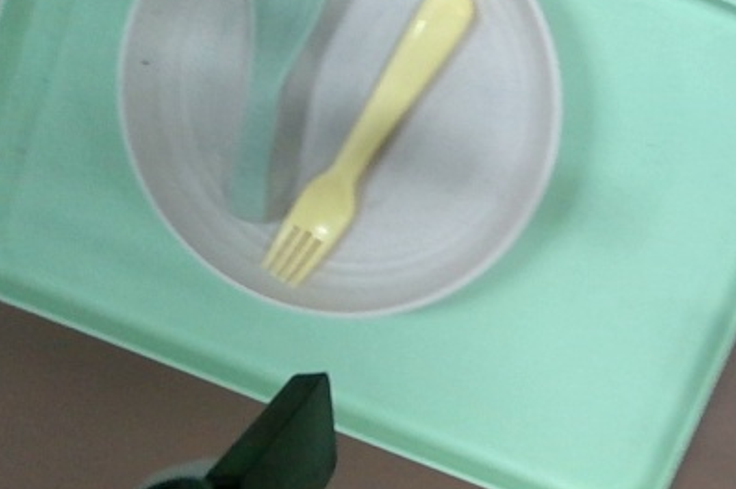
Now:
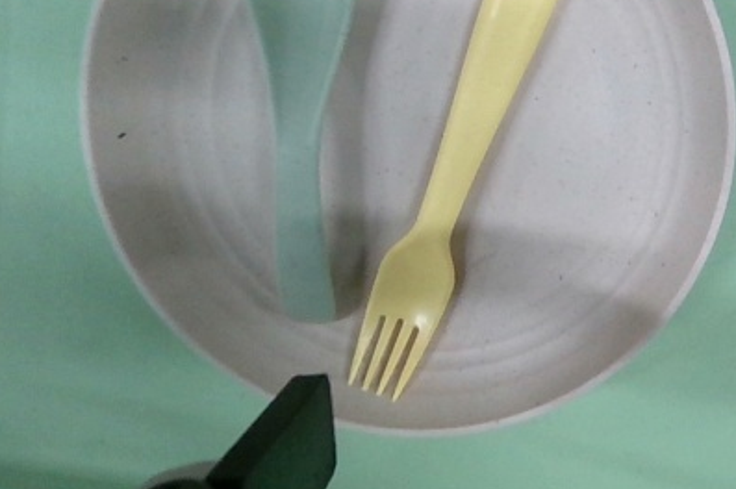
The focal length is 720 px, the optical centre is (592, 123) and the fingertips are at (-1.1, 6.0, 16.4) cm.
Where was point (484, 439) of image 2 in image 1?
[351, 330]
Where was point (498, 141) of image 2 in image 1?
[402, 122]
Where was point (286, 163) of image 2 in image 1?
[253, 107]
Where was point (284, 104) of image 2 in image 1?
[260, 66]
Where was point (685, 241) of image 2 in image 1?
[510, 215]
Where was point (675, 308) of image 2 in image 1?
[495, 260]
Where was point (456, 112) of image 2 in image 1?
[377, 96]
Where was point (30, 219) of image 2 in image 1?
[67, 108]
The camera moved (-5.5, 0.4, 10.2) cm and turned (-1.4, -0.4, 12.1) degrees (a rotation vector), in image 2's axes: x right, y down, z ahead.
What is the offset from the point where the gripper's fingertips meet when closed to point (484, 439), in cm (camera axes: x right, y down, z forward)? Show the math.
Same point in image 1: (351, 330)
Lens distortion: small
Without the rotation = (351, 330) rotated by (1.4, 0.4, -12.1) degrees = (405, 356)
Shift in y = 356 − 439 = -83 px
Pixels from centre = 356 − 123 = 233 px
Depth = (focal length × move down − pixels from centre × move ahead) ÷ shift = (720 × 0.4 − 233 × 10.2) ÷ (-83) = (288 − 2376.6) ÷ (-83) = -2088.6 ÷ (-83) = 25.2 cm
Right of the camera = (x − centre x) × depth ÷ focal length = (484 − 592) × 25.2 ÷ 720 = -3.8 cm
Down from the camera = (y − centre y) × depth ÷ focal length = (439 − 123) × 25.2 ÷ 720 = 11.1 cm
From the fingertips = (right, down, depth) − fingertips = (-3.8, 11.1, 25.2) − (-1.1, 6.0, 16.4) = (-2.7, 5.1, 8.8) cm
Between the fingers? no
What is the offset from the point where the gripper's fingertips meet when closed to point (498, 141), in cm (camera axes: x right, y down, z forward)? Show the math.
Same point in image 1: (402, 122)
Lens distortion: small
Without the rotation = (402, 122) rotated by (1.4, 0.4, -12.1) degrees = (410, 144)
Shift in x = 410 − 498 = -88 px
Pixels from centre = 410 − 592 = -182 px
Depth = (focal length × move right − pixels from centre × move ahead) ÷ shift = (720 × (-5.5) − (-182) × 10.2) ÷ (-88) = (-3960 − (-1856.4)) ÷ (-88) = -2103.6 ÷ (-88) = 23.9 cm
Right of the camera = (x − centre x) × depth ÷ focal length = (498 − 592) × 23.9 ÷ 720 = -3.1 cm
Down from the camera = (y − centre y) × depth ÷ focal length = (141 − 123) × 23.9 ÷ 720 = 0.6 cm
From the fingertips = (right, down, depth) − fingertips = (-3.1, 0.6, 23.9) − (-1.1, 6.0, 16.4) = (-2.0, -5.4, 7.5) cm
Between the fingers? no
